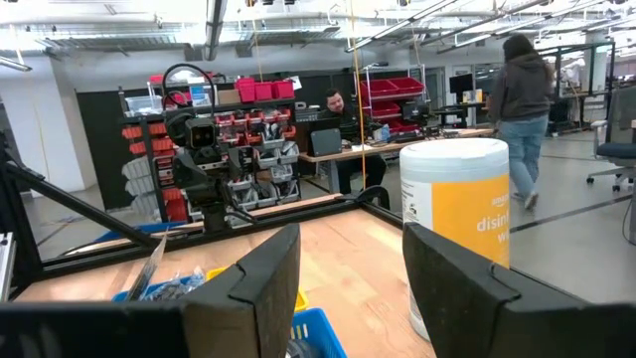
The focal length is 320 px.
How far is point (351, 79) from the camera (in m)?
5.108
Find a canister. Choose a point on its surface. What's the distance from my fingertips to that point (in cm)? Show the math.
Where the fingertips would meet: pixel (350, 234), depth ≈ 10.9 cm
Canister: pixel (457, 229), depth ≈ 30.4 cm
Ahead = object depth − fingertip depth = 30.4 − 10.9 = 19.5 cm
Right of the fingertips ≈ 12.1 cm
Down from the fingertips ≈ 2.9 cm
Total distance = √(ahead² + right² + down²) = √(19.5² + 12.1² + 2.9²) = 23.1 cm
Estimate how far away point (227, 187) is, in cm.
74.8
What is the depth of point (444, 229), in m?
0.308
